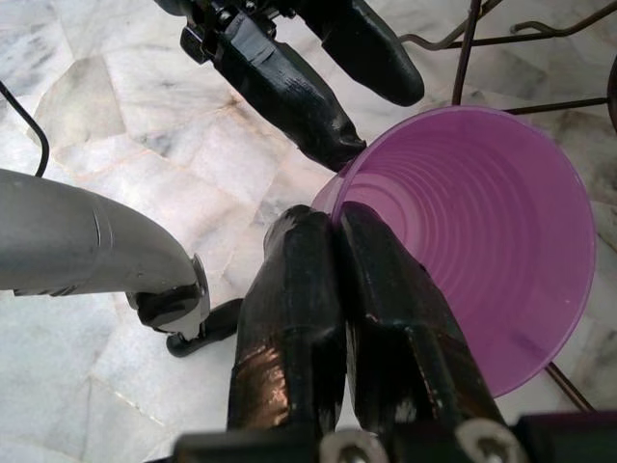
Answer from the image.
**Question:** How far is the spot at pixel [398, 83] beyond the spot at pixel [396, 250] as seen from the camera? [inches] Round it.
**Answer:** Approximately 4 in

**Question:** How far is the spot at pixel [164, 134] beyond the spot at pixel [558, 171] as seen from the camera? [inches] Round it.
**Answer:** Approximately 36 in

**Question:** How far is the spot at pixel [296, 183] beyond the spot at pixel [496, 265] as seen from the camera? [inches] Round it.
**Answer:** Approximately 33 in

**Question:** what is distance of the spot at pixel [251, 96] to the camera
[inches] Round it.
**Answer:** Approximately 5 in

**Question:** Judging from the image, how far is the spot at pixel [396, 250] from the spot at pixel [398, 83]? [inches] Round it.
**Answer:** Approximately 5 in

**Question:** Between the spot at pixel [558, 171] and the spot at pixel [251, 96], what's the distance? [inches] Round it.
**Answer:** Approximately 4 in

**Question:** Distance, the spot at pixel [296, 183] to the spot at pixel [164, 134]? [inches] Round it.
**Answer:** Approximately 15 in

